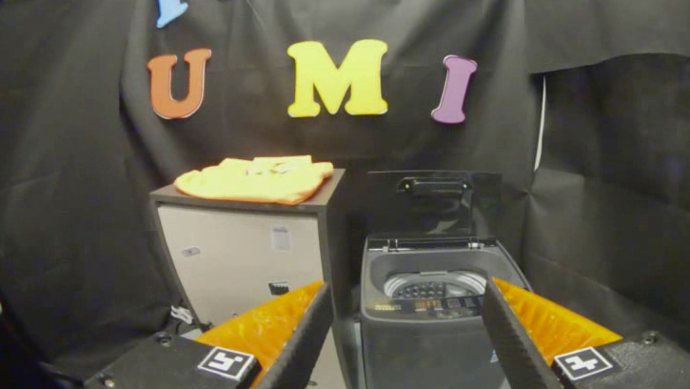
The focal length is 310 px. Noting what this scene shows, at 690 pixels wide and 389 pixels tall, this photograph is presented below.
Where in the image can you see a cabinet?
(243, 257)

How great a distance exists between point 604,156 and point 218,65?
1419 millimetres

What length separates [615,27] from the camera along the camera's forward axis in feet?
1.465

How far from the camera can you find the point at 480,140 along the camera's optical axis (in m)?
1.113

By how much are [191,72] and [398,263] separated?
1.115 m

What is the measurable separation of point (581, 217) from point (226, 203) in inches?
40.98

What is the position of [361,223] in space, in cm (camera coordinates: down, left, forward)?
(13.6, -6.3, 125.3)

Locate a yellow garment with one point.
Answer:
(255,179)

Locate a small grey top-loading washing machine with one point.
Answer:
(428,338)

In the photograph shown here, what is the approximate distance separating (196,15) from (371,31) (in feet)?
2.537

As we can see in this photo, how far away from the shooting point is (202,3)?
94.0 cm

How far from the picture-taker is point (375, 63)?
3.258ft

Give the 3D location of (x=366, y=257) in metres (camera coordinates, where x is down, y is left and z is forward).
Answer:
(0.183, -0.050, 0.760)

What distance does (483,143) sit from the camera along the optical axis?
1.108 metres

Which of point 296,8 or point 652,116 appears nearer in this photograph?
point 652,116

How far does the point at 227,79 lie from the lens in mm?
1044

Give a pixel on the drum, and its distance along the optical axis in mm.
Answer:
[433,285], 798 mm

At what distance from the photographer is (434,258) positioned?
2.576 feet

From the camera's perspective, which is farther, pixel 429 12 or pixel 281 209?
pixel 429 12

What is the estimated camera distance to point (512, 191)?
3.551 ft

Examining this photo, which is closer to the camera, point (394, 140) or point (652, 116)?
point (652, 116)
